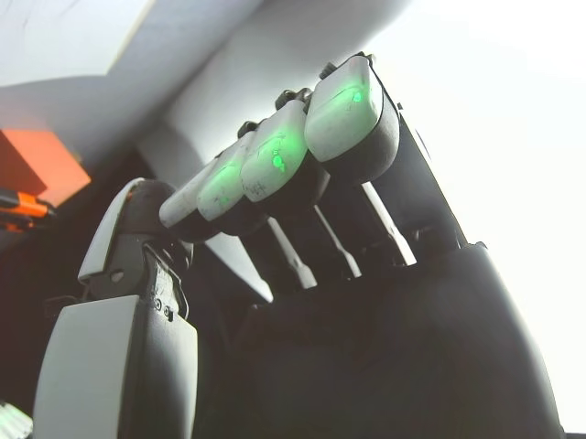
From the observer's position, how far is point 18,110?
8.60 inches

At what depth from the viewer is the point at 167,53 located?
0.925 ft

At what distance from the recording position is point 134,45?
23.5cm

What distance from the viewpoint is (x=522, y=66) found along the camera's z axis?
292mm

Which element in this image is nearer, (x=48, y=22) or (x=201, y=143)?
(x=48, y=22)

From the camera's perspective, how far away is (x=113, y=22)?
19.5 cm

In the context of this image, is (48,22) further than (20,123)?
No

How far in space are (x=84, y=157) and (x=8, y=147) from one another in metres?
0.166

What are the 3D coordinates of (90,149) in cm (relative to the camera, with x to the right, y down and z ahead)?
(-28.8, -10.9, 38.6)

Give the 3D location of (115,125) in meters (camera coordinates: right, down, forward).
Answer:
(-0.242, -0.132, 0.367)

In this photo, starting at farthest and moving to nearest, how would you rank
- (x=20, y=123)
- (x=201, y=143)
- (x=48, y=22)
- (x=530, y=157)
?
(x=201, y=143), (x=530, y=157), (x=20, y=123), (x=48, y=22)

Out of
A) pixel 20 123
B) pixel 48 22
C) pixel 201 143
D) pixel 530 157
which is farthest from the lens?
pixel 201 143

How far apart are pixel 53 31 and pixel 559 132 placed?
42.8 cm

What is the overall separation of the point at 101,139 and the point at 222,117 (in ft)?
0.501

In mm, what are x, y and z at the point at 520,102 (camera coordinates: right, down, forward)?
(213, -135, 307)

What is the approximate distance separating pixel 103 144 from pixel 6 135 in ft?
0.547

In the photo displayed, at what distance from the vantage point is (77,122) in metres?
0.295

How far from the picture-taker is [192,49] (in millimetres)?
311

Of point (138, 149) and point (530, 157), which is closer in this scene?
point (530, 157)

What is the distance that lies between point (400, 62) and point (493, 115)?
0.373 feet

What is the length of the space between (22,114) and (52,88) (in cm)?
3.5

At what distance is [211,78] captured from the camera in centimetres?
39.3

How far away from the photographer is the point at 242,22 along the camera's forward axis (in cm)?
32.1
